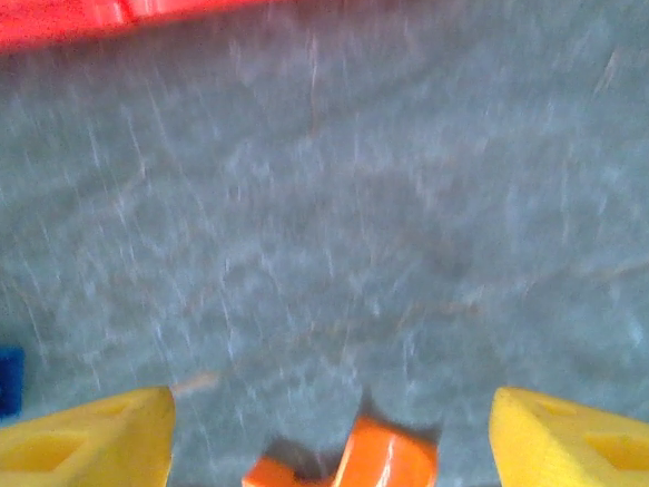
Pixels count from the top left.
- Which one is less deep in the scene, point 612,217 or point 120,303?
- point 612,217
